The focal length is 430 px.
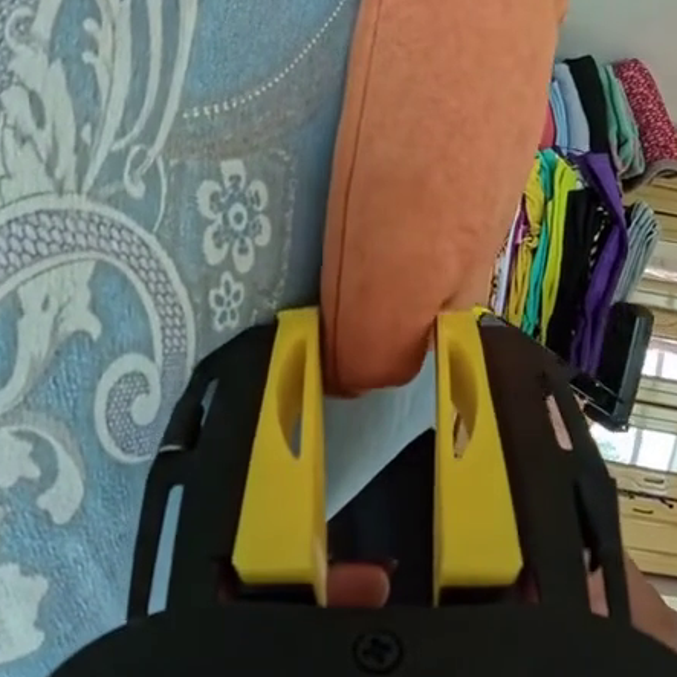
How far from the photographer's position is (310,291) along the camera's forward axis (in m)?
0.209

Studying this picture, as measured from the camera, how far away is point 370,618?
52mm

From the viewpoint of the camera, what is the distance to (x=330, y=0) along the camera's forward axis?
0.168 meters

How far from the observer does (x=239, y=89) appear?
13.6 centimetres

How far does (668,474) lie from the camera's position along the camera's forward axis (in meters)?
1.544

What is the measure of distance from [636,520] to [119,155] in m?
2.251

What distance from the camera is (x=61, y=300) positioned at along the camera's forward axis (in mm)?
95

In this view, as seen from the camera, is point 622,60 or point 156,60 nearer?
point 156,60

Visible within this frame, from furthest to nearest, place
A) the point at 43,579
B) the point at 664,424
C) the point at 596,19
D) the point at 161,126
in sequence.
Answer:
the point at 664,424, the point at 596,19, the point at 161,126, the point at 43,579

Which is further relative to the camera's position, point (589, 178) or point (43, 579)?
point (589, 178)

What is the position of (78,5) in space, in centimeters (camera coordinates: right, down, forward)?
(-6.6, -8.0, 7.6)

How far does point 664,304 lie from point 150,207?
2.004 metres

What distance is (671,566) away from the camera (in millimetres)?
1487

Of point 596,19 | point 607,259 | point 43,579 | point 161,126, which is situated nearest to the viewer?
point 43,579

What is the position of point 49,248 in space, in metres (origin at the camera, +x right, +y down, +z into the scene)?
(-0.070, -0.021, 0.089)

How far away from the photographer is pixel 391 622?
0.051 m

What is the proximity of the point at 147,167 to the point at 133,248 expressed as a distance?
23mm

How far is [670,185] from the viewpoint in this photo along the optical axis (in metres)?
1.416

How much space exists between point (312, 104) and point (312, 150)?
2.1 centimetres

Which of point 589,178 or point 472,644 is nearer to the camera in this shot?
point 472,644

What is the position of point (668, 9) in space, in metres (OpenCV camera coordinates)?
(0.920, -0.939, 0.761)

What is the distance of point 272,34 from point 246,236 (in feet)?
0.269

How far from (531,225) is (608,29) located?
37.88 inches
